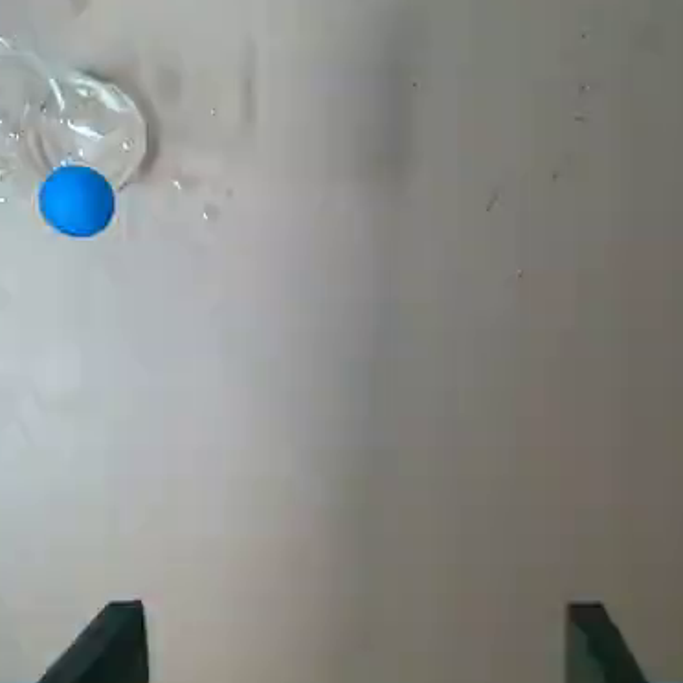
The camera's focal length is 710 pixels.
Input: is the blue bulb on the gripper's right side
Write 1 for yes and 0 for no.
Output: 0
Input: Wrist camera view: which way, up or down, to aim the gripper at the blue bulb?
Output: Up.
